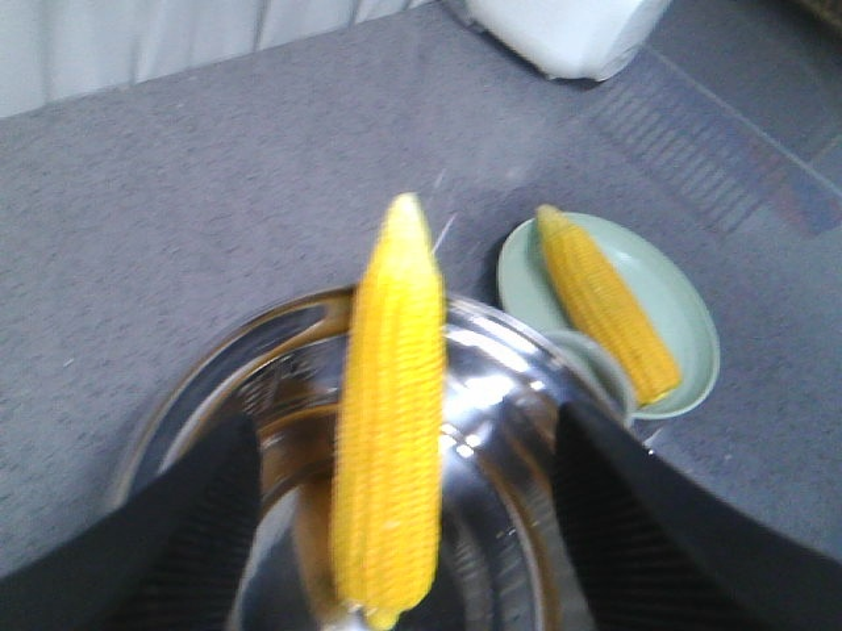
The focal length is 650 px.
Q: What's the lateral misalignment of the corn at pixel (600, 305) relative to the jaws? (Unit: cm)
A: Around 15.6 cm right.
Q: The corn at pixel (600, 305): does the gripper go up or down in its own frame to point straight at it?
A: Move the gripper down.
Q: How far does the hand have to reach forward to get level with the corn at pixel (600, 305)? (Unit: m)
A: 0.363 m.
